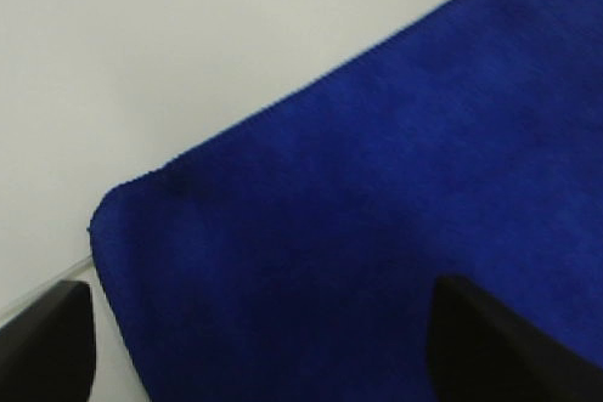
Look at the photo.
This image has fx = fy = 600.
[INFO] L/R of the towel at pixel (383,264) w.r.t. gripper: Right
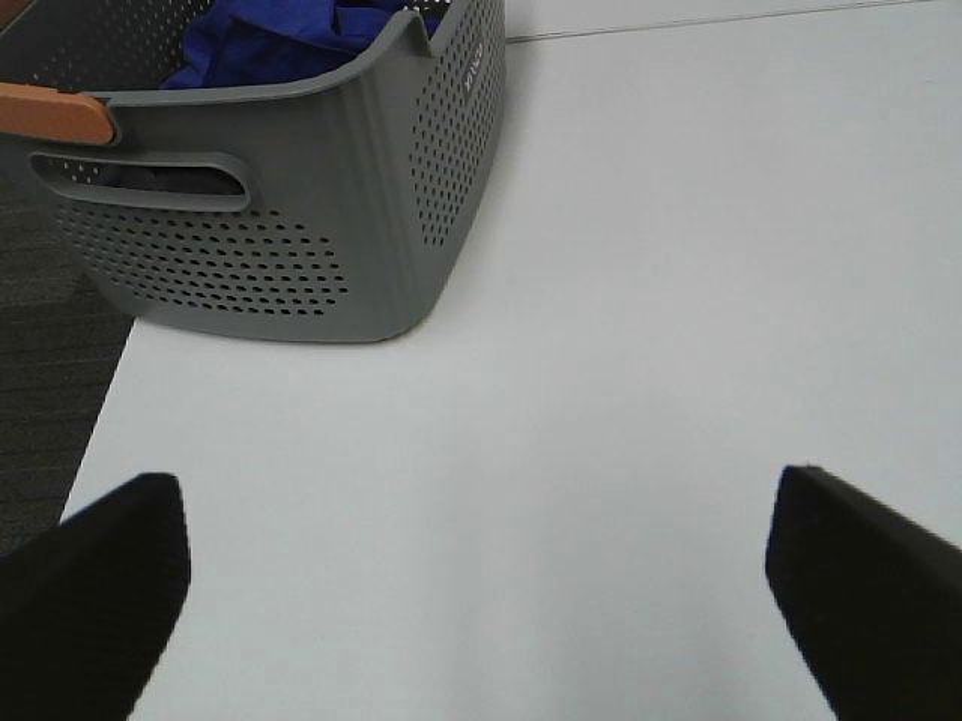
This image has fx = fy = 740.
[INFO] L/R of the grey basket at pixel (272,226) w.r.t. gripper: Left
